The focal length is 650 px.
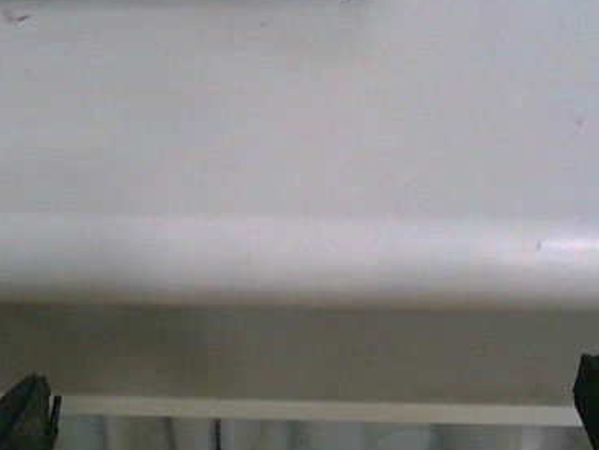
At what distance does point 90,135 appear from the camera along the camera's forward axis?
25.9cm

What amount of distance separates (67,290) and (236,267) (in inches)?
2.09

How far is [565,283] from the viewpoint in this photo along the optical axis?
205 mm

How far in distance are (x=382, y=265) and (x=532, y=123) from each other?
0.12 m

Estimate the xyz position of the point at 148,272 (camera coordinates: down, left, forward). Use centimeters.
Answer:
(1.5, 4.7, 19.8)

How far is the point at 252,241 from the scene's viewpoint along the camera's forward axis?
0.20m

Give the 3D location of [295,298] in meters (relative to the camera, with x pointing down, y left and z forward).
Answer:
(0.023, 0.002, 0.203)

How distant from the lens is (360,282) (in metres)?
0.20

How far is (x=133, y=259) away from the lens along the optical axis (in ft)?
0.65

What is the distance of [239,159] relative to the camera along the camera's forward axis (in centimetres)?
24.7

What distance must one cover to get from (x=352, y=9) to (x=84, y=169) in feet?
0.81

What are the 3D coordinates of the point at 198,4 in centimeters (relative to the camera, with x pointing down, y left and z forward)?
(-14.5, 6.6, 42.5)

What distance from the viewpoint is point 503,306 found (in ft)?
0.67

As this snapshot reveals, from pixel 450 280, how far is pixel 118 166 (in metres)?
0.12

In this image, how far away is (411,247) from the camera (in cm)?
20.4

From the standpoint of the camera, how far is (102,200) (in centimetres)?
21.5

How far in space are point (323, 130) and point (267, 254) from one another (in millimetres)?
88

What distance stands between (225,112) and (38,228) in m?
0.11
